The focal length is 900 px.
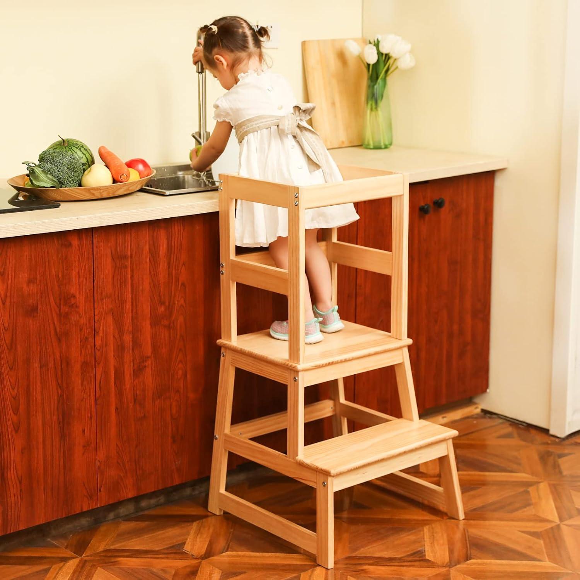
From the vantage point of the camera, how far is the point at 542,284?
288cm

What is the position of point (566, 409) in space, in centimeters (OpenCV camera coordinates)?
(87, 38, 286)

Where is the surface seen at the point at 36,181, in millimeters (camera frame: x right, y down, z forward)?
(-619, -264, 2205)

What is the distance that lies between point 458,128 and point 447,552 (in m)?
1.46

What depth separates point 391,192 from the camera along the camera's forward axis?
2195 mm

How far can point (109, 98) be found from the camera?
2709mm

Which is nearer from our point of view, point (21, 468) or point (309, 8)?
point (21, 468)

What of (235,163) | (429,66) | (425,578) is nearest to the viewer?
(425,578)

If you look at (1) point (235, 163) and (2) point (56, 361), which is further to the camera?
(1) point (235, 163)

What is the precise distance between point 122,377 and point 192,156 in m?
0.74

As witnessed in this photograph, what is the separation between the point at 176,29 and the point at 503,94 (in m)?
1.05

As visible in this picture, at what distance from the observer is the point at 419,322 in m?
2.86

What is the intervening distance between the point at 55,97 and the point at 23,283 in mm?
798

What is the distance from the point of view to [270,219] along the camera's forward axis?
2256 millimetres

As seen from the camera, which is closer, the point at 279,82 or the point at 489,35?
the point at 279,82

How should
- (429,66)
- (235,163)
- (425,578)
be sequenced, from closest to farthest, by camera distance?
(425,578) → (235,163) → (429,66)

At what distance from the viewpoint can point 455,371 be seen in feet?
9.87

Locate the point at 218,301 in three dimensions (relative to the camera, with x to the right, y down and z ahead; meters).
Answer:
(-0.19, 0.03, 2.38)

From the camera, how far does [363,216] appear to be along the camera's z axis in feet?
8.68

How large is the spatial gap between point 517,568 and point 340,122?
169 cm

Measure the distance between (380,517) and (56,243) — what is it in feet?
3.59

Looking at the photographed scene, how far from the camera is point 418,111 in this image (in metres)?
3.15

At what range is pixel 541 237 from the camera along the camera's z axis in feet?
9.36
